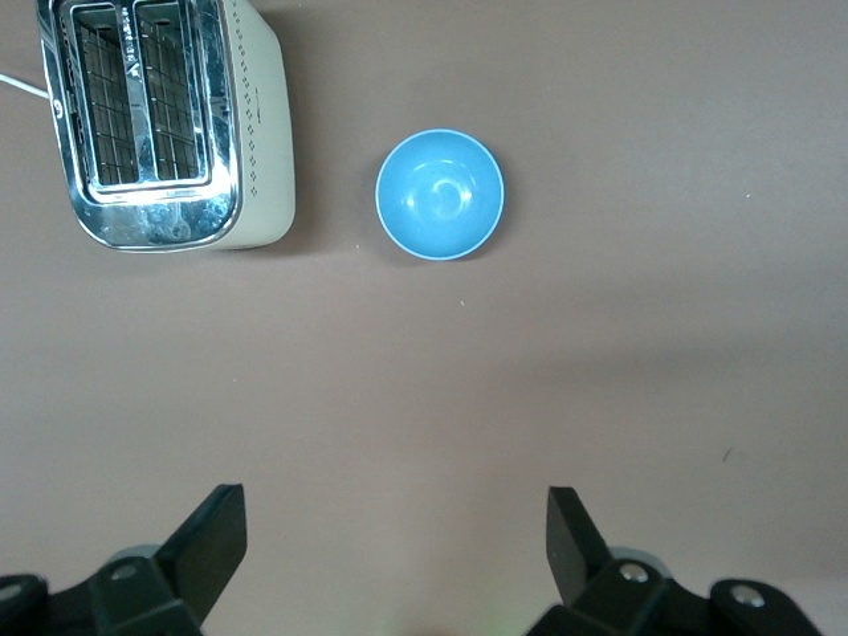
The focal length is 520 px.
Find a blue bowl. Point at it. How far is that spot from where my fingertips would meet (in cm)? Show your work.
Where the fingertips would meet: at (395, 517), depth ≈ 16.4 cm
Blue bowl: at (440, 182), depth ≈ 57.1 cm
Ahead = object depth - fingertip depth = 57.1 - 16.4 = 40.7 cm
Right of the fingertips ≈ 2.4 cm
Down from the fingertips ≈ -22.0 cm
Straight-line distance = √(ahead² + right² + down²) = √(40.7² + 2.4² + (-22.0)²) = 46.3 cm
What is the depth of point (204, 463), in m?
0.655
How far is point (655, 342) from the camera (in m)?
0.604
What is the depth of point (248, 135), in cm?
44.4
